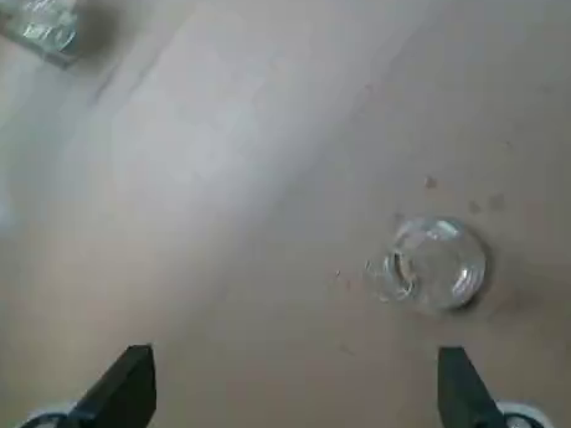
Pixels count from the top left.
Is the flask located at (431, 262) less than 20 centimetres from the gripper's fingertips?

no

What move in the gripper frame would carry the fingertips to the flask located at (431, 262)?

right 10.4 centimetres, down 5.2 centimetres, forward 28.6 centimetres

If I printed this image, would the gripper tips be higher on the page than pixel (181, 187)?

no

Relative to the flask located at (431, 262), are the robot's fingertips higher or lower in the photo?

lower

